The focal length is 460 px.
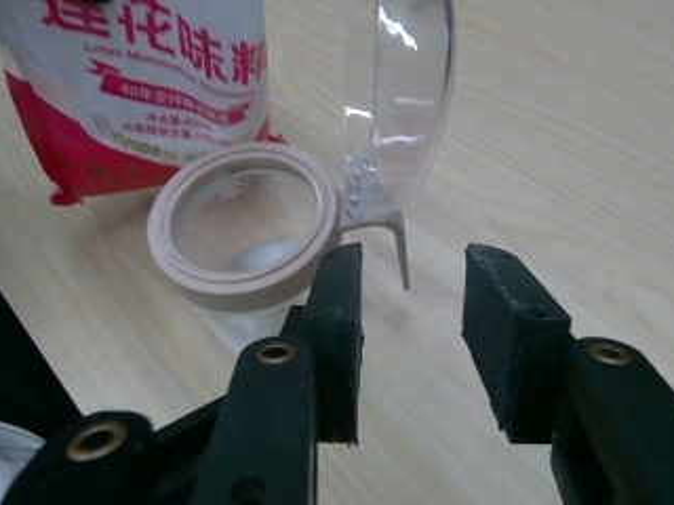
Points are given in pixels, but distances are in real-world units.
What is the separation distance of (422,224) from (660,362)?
15.2 centimetres

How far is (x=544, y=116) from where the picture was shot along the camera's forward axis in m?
0.333

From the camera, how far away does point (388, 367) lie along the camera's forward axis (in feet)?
0.798

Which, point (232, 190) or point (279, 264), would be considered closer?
point (279, 264)

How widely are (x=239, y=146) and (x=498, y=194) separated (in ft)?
0.569

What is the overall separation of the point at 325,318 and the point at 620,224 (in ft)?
0.885

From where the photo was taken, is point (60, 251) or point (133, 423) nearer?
point (133, 423)

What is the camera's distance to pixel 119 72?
217 millimetres

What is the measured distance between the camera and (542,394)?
0.074 m

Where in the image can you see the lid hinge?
(401,253)

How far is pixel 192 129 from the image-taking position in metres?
0.236

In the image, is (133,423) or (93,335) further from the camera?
(93,335)

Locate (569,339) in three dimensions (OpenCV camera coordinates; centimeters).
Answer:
(3.8, 1.4, 7.1)

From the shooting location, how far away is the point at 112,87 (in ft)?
0.731

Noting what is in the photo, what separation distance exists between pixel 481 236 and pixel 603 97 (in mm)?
170

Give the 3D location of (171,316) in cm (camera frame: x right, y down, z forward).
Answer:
(-9.6, 3.8, 27.6)

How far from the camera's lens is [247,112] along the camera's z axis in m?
0.230

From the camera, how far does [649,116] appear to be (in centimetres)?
32.2
